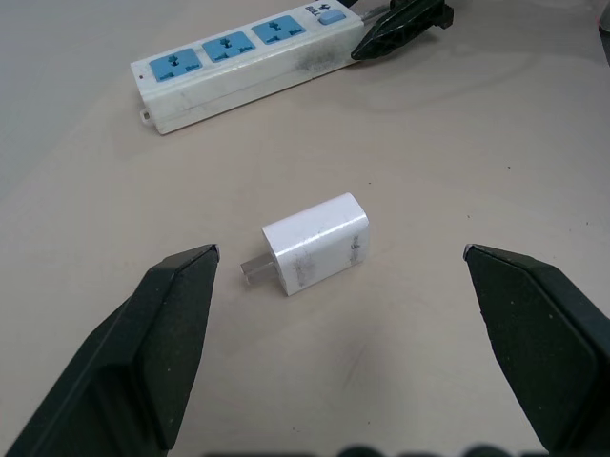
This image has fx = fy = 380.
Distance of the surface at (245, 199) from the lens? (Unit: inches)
around 9.0 inches
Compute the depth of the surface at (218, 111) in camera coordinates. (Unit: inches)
around 10.7 inches
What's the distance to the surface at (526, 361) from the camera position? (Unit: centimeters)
around 7.5 centimeters
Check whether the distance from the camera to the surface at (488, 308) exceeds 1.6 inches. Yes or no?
yes
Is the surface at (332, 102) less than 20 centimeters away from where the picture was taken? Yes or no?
no
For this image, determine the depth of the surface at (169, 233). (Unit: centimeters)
around 21.8 centimeters
